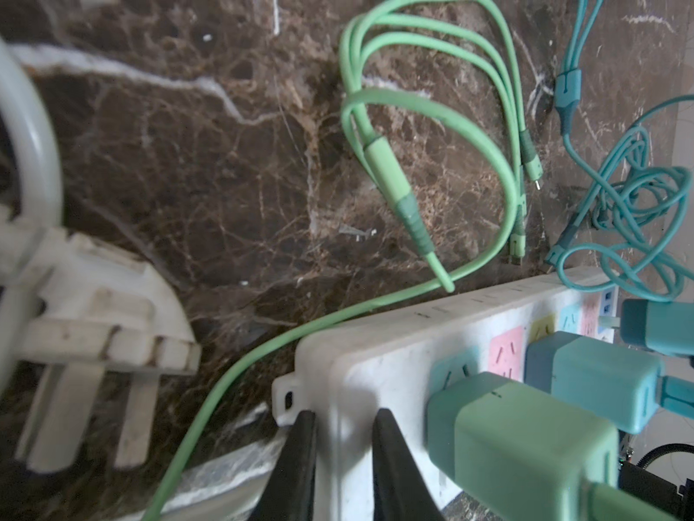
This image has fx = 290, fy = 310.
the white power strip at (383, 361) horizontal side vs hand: Right
